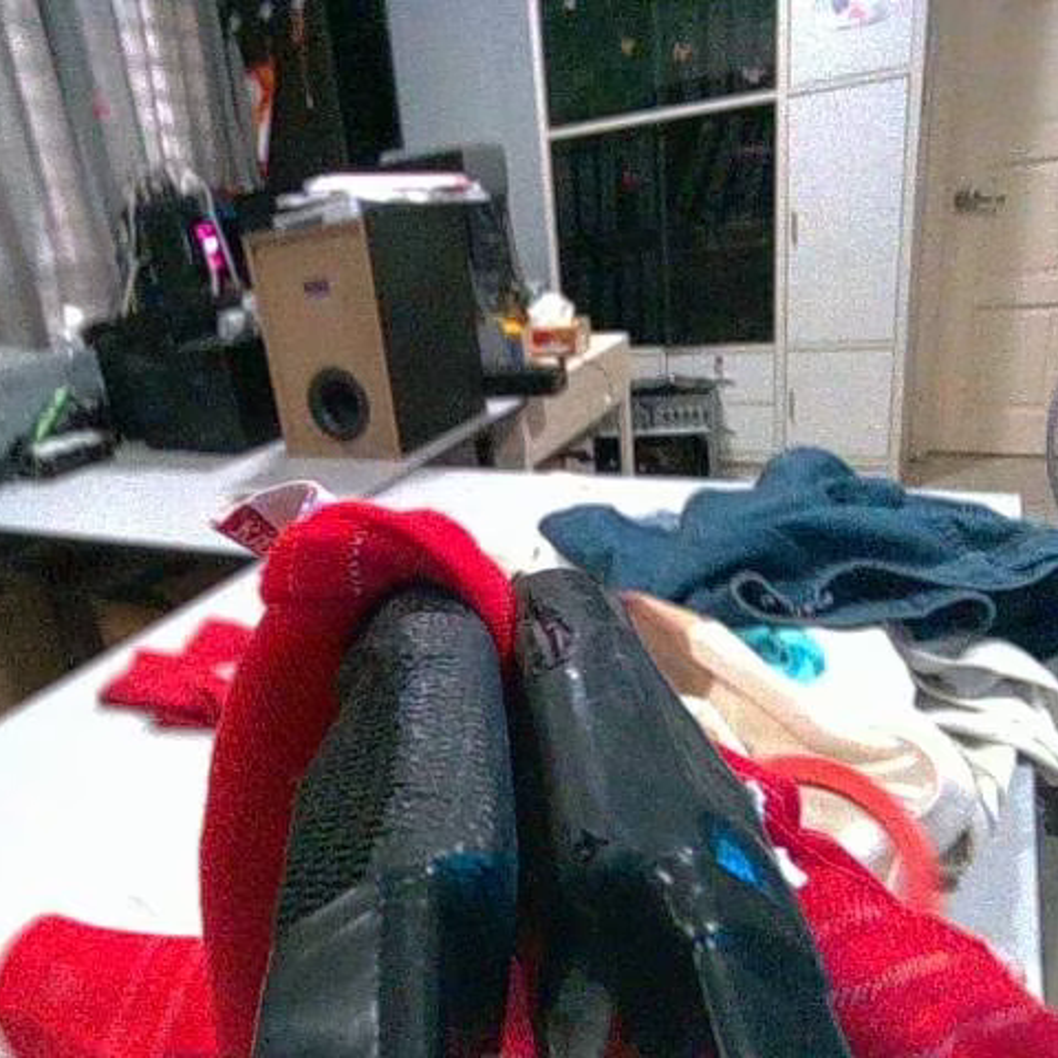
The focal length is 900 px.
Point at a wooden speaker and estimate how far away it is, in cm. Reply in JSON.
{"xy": [369, 296], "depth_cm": 121.8}
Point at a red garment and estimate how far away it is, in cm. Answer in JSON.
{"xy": [181, 688], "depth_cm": 71.9}
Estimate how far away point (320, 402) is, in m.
1.321
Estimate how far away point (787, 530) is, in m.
0.600
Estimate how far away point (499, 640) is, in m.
0.080
